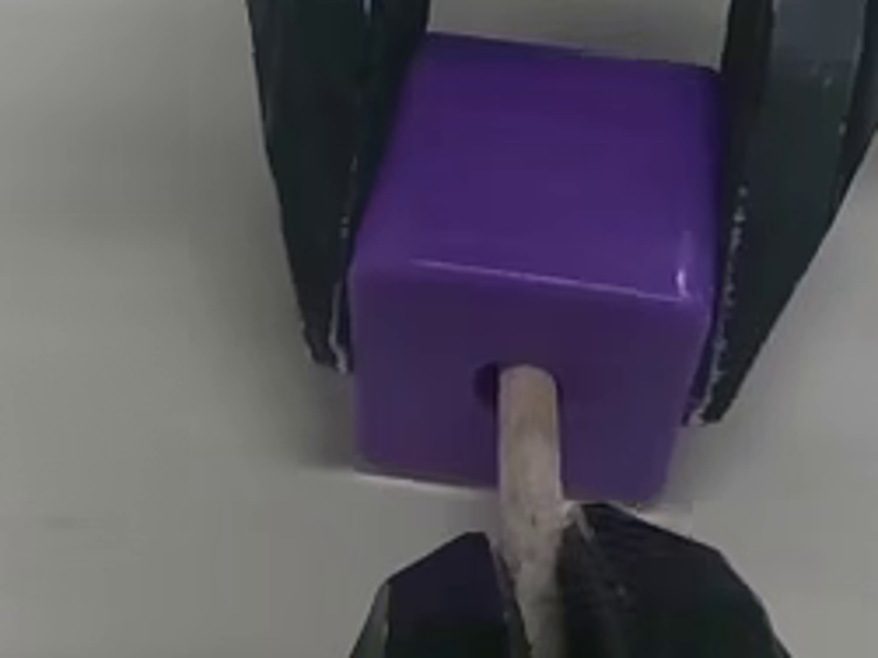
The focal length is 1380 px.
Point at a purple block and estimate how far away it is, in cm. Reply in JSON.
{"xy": [547, 295], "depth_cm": 10.9}
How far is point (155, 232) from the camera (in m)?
0.147
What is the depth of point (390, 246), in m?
0.110
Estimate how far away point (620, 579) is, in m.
0.087
